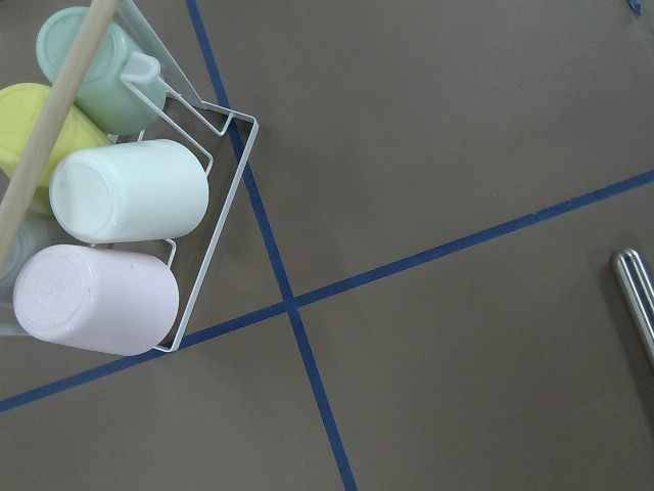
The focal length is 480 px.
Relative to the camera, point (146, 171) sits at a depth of 31 cm.
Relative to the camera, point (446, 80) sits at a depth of 45 cm.
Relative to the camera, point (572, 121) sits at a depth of 44 cm.
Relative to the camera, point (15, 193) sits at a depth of 27 cm.
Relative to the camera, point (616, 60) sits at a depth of 45 cm.
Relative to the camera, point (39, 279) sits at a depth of 28 cm.
